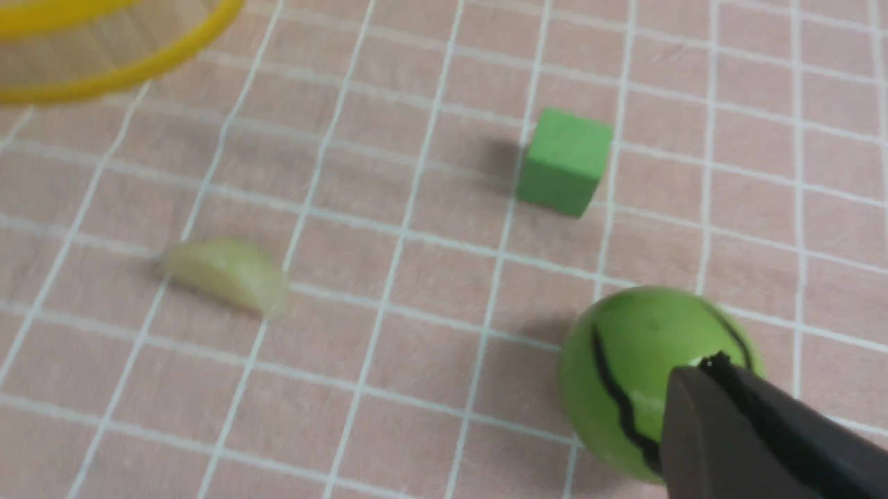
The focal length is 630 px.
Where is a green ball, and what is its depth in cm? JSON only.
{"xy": [649, 331], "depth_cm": 22.4}
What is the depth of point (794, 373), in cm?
29.9
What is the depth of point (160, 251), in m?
0.30
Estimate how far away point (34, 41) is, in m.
0.28
